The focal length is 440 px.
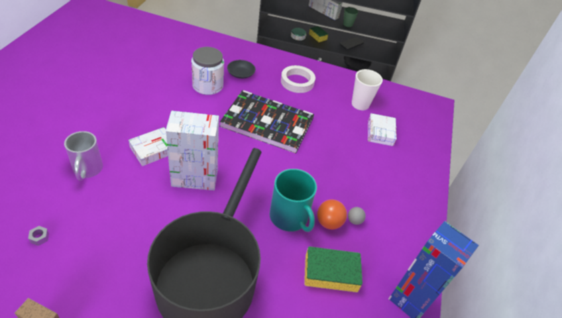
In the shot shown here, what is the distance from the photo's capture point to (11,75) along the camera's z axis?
1223 mm

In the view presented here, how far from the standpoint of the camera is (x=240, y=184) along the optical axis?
0.90 m

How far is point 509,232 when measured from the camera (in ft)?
3.38

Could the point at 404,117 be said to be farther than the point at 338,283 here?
Yes

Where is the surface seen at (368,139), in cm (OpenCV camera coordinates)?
(23.9, -5.4, 121.6)

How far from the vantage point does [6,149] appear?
1049 mm

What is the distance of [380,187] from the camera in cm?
110.9

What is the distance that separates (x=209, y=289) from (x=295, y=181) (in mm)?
296

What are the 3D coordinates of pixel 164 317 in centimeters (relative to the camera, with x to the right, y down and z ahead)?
(-21.5, 29.1, 81.7)

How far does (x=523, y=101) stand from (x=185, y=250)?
3.153ft

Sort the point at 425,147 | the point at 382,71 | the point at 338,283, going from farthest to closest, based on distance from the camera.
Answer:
the point at 382,71 > the point at 425,147 > the point at 338,283

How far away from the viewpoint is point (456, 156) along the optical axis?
228.8 centimetres

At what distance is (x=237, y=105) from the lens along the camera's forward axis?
122.6 centimetres

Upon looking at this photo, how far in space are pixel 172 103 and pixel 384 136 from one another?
587 millimetres

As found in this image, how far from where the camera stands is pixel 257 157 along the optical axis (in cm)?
93.9

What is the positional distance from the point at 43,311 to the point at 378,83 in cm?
97.7

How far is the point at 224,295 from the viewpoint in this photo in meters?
0.87

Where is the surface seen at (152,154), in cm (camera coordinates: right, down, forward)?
(-30.7, -1.0, 105.6)

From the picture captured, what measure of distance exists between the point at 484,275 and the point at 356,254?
39.0cm

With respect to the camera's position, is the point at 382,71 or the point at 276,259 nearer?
the point at 276,259

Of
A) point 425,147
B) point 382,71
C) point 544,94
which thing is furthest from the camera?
point 382,71

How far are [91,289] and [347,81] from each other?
931mm

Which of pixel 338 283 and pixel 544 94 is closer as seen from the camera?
pixel 338 283
